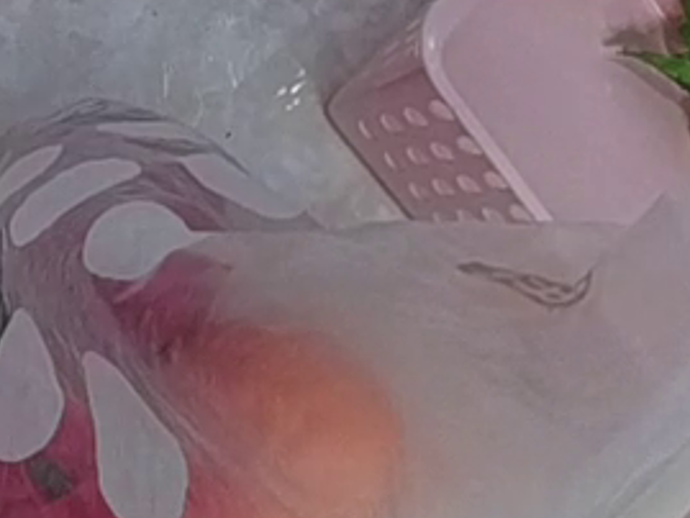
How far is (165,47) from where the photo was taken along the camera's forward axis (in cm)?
31.1

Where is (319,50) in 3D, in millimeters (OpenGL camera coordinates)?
(-10, 80, -340)

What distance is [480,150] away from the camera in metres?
0.273

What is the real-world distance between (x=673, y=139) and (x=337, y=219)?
0.196 meters

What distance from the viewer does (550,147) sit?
0.391 m

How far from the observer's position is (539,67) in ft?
1.282

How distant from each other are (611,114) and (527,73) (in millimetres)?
53

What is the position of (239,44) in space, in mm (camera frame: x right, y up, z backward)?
(-39, 78, -325)

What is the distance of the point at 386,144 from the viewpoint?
0.321m

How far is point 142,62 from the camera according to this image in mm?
306

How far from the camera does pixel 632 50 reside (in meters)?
0.416

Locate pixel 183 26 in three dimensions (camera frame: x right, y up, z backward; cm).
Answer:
(-5.8, 8.2, -31.4)

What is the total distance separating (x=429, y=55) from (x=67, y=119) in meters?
0.121

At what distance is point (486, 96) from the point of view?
376 mm

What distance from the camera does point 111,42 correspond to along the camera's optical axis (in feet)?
0.988
